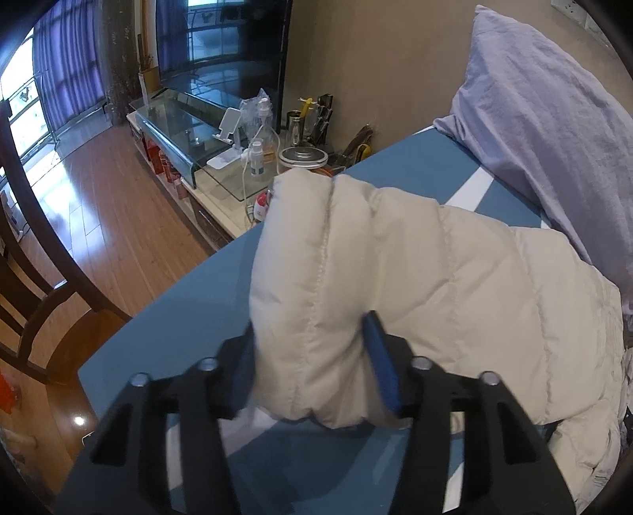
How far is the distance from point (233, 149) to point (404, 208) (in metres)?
0.674

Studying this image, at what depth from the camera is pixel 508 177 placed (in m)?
0.267

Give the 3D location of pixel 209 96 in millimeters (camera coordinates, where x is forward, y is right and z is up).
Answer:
(787, -450, 687)

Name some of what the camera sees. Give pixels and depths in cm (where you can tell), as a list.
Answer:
- wooden floor [103, 206]
- glass TV stand [186, 126]
- dark chair [55, 254]
- blue bed sheet [190, 301]: 13.5 cm

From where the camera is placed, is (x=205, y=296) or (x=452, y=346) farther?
(x=205, y=296)

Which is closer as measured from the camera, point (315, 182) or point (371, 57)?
point (315, 182)

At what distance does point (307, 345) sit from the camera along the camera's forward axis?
93 mm

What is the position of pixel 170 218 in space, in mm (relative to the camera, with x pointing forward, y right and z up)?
(1126, -777, 218)

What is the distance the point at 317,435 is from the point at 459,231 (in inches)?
6.32

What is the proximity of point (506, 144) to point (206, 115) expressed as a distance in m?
1.114

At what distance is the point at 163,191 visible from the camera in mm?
1235

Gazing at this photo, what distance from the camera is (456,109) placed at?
0.314m

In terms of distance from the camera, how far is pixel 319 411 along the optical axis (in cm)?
8.5

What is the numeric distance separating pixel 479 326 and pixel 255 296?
12.7 cm

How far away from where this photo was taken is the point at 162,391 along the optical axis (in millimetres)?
59

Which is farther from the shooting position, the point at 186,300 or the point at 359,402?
the point at 186,300

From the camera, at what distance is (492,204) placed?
23.9cm

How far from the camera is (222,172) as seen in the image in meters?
0.630
